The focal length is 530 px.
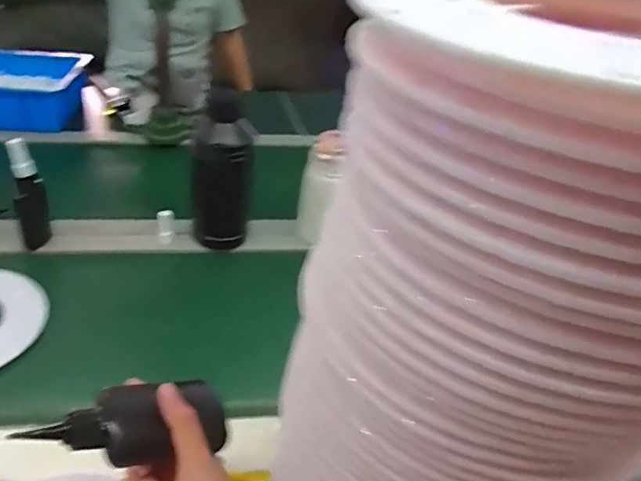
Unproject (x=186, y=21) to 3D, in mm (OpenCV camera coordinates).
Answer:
(-405, -656, 1563)

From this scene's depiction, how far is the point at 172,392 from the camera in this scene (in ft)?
1.171

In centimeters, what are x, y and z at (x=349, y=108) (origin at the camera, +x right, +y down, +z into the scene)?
(1.1, -5.9, 24.4)

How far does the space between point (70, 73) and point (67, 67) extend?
2.31 inches

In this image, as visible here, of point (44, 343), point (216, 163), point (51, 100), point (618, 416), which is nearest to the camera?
point (618, 416)

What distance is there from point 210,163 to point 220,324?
0.219m

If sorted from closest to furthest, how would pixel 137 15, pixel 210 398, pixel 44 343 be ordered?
1. pixel 210 398
2. pixel 44 343
3. pixel 137 15

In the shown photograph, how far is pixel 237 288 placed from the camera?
2.442 feet

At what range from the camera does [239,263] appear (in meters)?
0.777

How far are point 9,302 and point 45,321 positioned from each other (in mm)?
59

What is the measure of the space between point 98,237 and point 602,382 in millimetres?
678

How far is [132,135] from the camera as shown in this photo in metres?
1.081

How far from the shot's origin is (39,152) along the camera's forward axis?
3.102 ft

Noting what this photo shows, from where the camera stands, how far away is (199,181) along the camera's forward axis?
0.728 meters

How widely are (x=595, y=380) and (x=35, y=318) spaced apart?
0.571 metres

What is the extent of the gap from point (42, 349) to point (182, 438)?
0.324 m

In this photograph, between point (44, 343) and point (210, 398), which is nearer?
point (210, 398)

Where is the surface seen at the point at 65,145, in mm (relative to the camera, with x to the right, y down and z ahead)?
(-493, -185, 970)

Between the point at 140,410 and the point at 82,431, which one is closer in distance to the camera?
the point at 82,431

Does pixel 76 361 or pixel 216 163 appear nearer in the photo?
pixel 76 361

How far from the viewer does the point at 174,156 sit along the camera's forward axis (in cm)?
101.6

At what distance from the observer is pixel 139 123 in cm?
105.4

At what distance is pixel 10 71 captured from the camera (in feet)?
3.802
